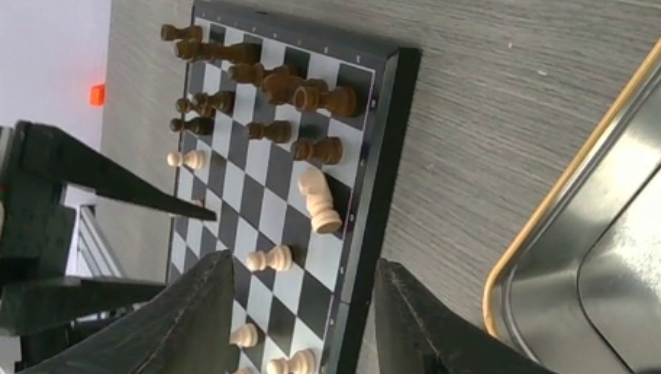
> Find the distance between point 93,103 and the camera. Reply in plain English.
91.3 centimeters.
> whether point 441,281 is farther from the viewer than point 600,316
(yes/no)
yes
> What's the distance between point 519,121 and point 412,144? Reply in plain English.
Approximately 7.0 centimeters.
> What's the distance between point 441,281 and point 364,51? Reply in plain English.
12.6 centimeters
